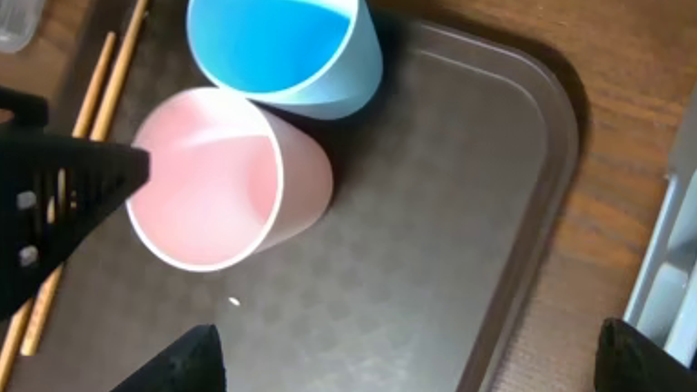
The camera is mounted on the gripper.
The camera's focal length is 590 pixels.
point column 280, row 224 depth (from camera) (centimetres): 25.6
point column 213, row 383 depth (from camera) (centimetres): 9.8
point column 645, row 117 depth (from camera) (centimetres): 27.3
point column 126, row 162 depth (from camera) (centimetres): 24.5
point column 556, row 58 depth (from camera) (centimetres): 28.8
